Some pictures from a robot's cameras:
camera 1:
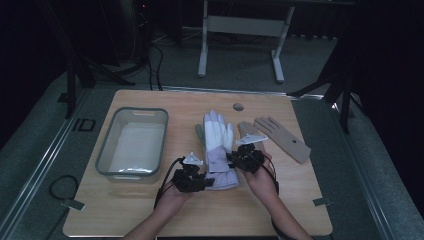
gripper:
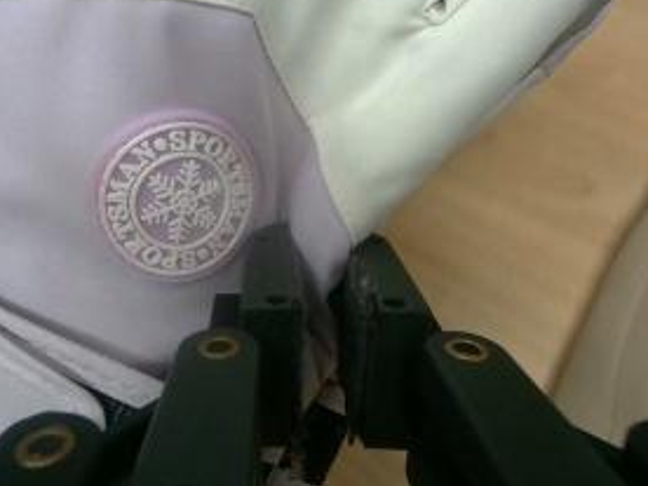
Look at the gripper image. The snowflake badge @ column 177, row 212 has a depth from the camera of 9 cm.
